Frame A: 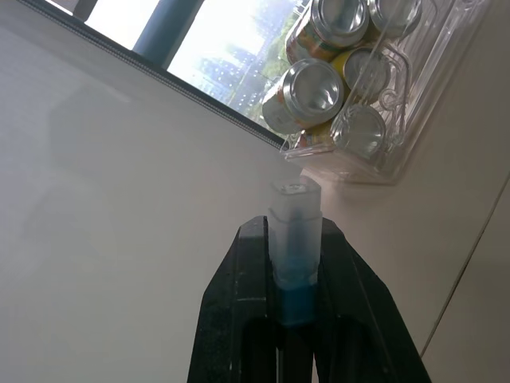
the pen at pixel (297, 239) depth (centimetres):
7
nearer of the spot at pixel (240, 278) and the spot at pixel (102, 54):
spot at pixel (240, 278)
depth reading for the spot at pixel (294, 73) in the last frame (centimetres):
28
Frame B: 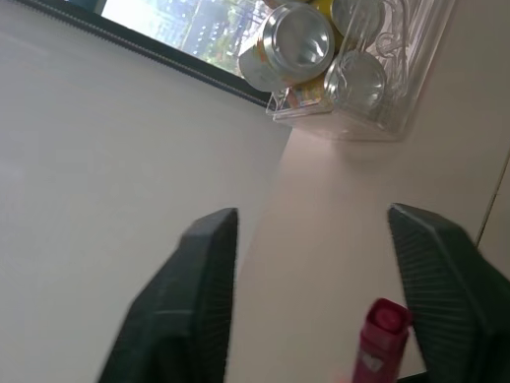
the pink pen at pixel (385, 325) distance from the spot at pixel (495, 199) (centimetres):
15
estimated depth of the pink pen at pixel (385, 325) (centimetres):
9
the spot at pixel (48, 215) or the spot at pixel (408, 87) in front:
spot at pixel (408, 87)
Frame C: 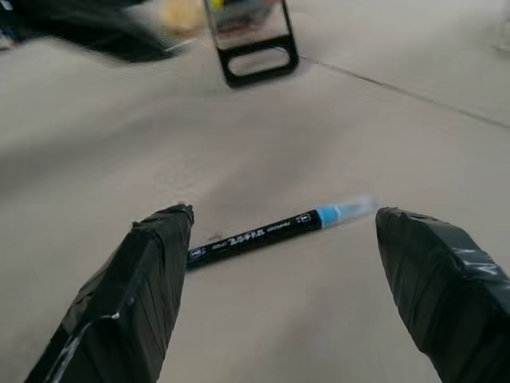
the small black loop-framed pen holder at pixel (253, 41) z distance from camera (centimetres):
30
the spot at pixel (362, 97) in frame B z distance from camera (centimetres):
29
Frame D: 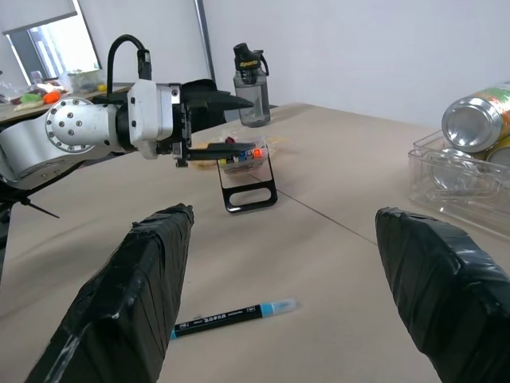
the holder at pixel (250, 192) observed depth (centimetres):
48
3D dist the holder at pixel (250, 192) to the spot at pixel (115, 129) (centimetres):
22
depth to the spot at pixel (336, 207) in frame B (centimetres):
36
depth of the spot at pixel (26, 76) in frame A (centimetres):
49
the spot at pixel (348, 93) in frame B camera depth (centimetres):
29
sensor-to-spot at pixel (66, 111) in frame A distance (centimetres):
51
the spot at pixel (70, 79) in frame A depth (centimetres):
50
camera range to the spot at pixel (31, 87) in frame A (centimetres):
49
